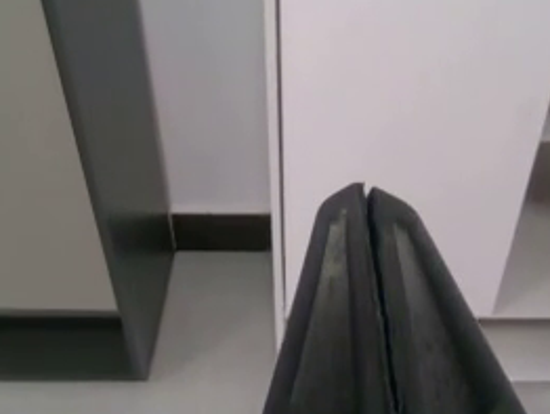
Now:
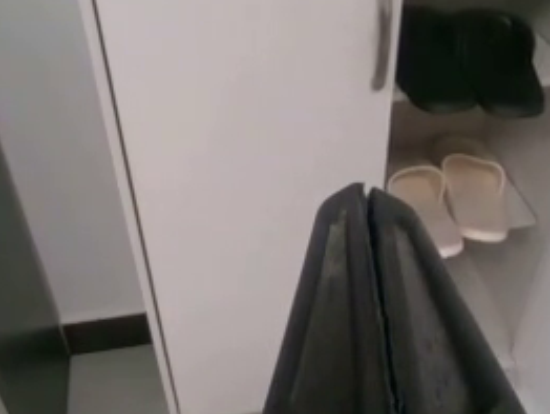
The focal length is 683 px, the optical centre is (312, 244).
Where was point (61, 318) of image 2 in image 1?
[172, 207]
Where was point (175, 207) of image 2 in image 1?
[322, 29]
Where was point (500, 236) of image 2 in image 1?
out of view
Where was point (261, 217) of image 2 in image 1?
[416, 58]
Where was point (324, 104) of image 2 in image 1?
out of view
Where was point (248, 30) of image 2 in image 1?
out of view
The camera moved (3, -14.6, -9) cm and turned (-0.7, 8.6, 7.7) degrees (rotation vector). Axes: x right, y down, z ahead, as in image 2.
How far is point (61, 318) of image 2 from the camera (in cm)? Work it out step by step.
Same point in image 1: (172, 207)
Lens distortion: small
Without the rotation = (172, 207) rotated by (0.7, -8.6, -7.7) degrees = (57, 224)
Shift in y = 224 - 318 = -94 px
Pixels from centre = 224 - 244 = -20 px
Depth = (focal length * move down - pixels from centre * move ahead) / shift = (683 * (-14.6) - (-20) * (-9)) / (-94) = (-9971.8 - 180) / (-94) = -10151.8 / (-94) = 108.0 cm
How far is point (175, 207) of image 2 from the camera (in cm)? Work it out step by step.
Same point in image 1: (322, 29)
Lens distortion: small
Without the rotation = (322, 29) rotated by (0.7, -8.6, -7.7) degrees = (189, 25)
Shift in y = 25 - 207 = -182 px
Pixels from centre = 25 - 244 = -219 px
Depth = (focal length * move down - pixels from centre * move ahead) / shift = (683 * (-14.6) - (-219) * (-9)) / (-182) = (-9971.8 - 1971) / (-182) = -11942.8 / (-182) = 65.6 cm
